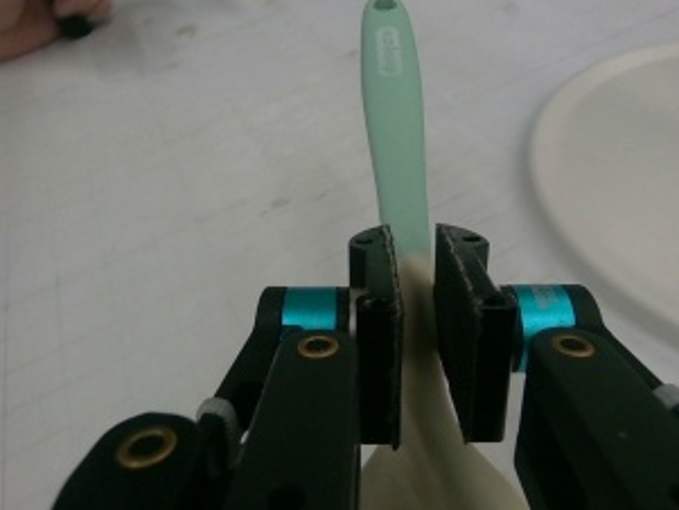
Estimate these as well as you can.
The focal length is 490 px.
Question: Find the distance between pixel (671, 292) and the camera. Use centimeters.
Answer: 16.6 centimeters

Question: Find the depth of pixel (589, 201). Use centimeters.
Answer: 19.8 centimeters

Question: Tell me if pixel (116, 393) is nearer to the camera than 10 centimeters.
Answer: No

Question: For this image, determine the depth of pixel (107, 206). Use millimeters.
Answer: 271 millimeters

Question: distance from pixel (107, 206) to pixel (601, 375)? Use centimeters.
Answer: 26.7 centimeters

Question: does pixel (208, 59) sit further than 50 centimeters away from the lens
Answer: No

